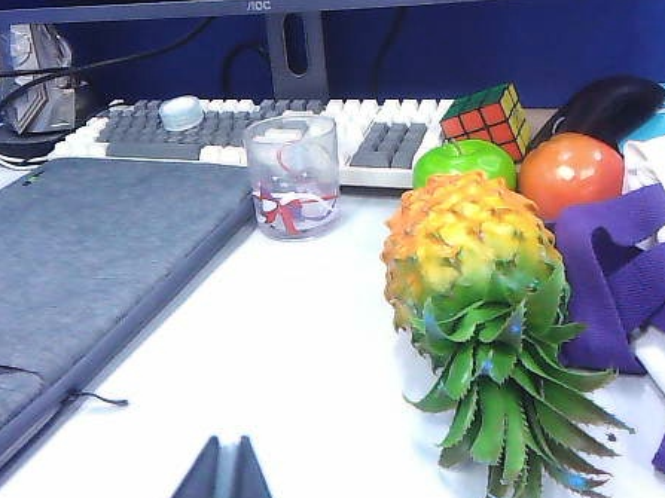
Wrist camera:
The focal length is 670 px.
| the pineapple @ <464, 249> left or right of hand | Right. |
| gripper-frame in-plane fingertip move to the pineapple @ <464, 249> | 4 inches right / 5 inches down. |
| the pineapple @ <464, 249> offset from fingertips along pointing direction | 8 inches. |
